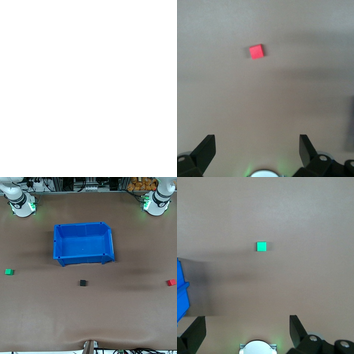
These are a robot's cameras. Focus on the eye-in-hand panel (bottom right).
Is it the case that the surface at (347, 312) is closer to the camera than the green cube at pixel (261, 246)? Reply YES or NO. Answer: NO.
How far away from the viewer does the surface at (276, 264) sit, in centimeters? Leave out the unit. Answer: 60.4
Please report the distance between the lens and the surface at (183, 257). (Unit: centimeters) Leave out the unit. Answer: 59.3
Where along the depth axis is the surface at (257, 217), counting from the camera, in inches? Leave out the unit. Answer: 21.9
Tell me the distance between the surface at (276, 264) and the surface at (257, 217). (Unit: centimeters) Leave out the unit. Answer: 20.8
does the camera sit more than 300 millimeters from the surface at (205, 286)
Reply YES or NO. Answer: YES.
